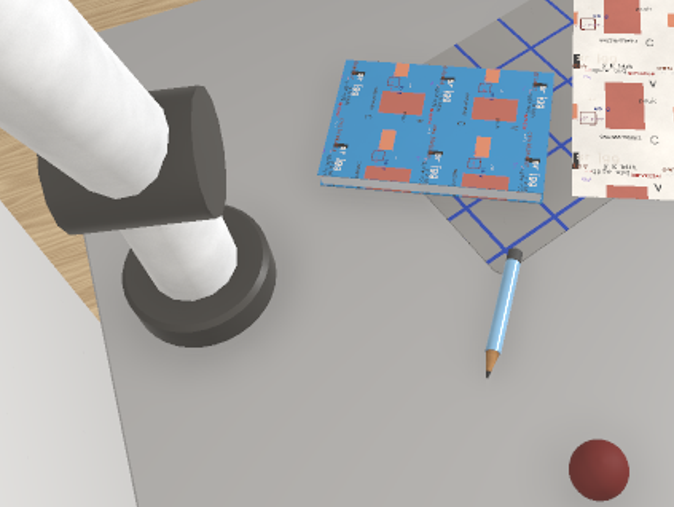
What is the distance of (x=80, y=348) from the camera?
1.211 meters

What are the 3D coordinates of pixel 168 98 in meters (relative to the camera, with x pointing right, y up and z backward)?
(-0.103, 0.096, -0.581)

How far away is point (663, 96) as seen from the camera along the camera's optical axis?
78.0 cm

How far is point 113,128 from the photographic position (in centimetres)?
49.5

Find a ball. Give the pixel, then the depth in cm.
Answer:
(598,469), 59.5 cm

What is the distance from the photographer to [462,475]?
0.646 meters

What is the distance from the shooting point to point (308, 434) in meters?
0.679

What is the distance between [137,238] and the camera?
25.01 inches

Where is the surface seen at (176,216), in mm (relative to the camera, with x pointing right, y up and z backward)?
(-100, 24, -594)

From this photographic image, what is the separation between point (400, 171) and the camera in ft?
2.499

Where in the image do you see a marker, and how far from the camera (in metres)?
[502, 308], 0.690 metres

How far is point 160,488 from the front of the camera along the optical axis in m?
0.676

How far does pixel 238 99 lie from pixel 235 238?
17.4 centimetres
